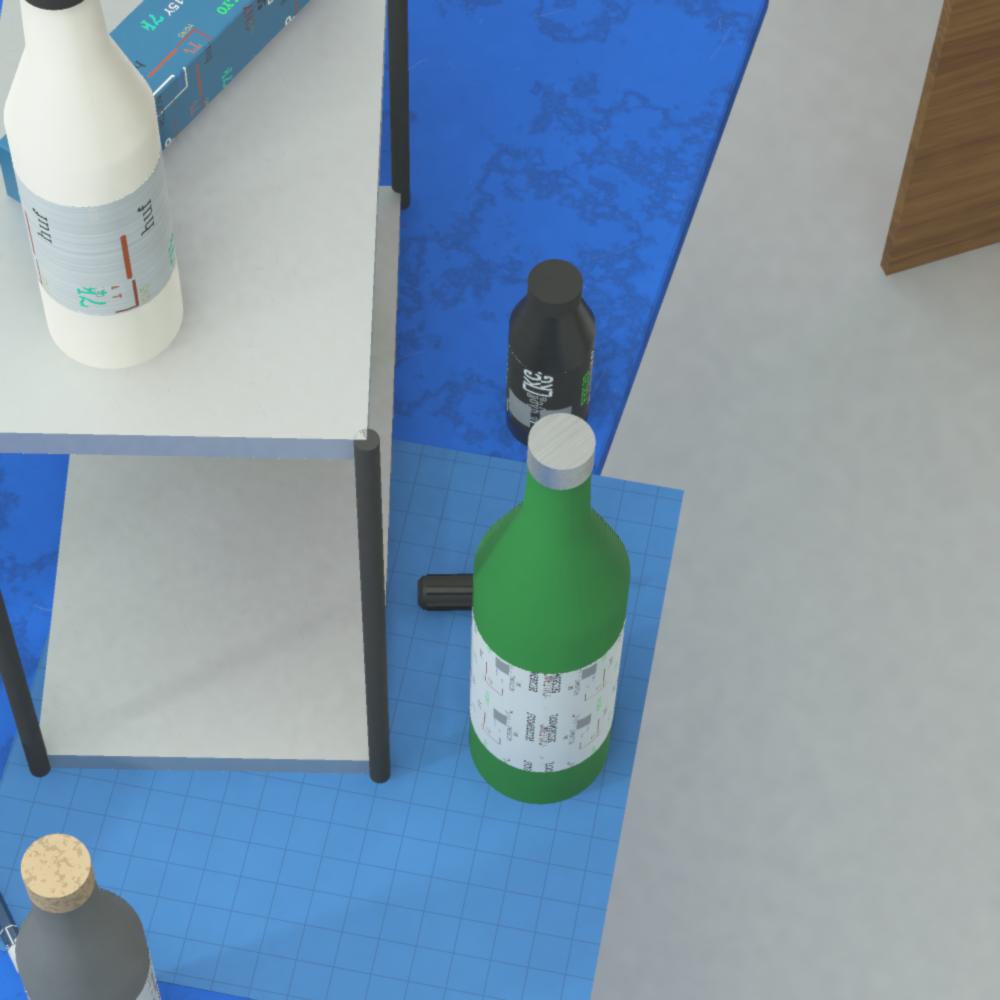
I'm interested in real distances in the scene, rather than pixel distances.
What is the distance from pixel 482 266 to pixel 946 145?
3.099 ft

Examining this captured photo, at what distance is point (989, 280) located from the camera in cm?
258.7

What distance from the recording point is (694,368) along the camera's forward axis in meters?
2.53

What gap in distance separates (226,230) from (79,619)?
0.33 m

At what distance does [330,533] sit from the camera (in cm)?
148.3

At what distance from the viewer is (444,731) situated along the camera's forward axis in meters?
1.44

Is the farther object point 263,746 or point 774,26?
point 774,26

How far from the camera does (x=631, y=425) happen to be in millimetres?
2490

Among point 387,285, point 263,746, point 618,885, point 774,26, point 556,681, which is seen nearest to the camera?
point 556,681

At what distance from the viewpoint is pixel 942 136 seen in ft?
7.92

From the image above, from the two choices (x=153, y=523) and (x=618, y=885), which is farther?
(x=618, y=885)

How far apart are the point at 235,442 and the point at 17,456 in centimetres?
41.6

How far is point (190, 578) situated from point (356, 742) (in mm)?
137

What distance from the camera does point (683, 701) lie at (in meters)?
2.34

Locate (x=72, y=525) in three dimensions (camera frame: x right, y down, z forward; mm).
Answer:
(-239, 14, 1483)

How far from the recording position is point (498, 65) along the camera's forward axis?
168.6cm

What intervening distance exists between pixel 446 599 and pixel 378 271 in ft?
0.74

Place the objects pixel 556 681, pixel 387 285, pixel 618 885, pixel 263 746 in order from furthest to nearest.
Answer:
pixel 618 885 → pixel 387 285 → pixel 263 746 → pixel 556 681

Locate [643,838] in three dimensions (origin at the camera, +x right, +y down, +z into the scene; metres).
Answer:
(0.123, 0.290, 2.271)

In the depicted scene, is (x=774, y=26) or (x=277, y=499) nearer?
(x=277, y=499)

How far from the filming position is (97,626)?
4.756 ft

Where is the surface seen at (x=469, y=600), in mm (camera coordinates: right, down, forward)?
(-17, 56, 1464)

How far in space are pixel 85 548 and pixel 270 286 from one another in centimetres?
34.3
